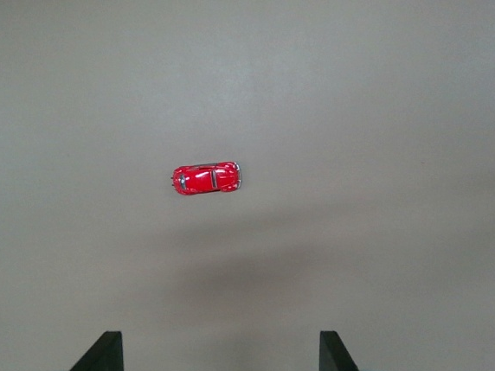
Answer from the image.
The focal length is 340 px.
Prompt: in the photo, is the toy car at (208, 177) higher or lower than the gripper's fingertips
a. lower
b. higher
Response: b

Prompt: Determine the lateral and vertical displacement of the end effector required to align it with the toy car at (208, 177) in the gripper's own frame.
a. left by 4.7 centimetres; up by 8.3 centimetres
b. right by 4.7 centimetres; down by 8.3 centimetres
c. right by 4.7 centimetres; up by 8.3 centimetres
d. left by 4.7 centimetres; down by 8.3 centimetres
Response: a

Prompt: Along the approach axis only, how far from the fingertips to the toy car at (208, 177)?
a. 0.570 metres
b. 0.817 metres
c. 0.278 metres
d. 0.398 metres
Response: d

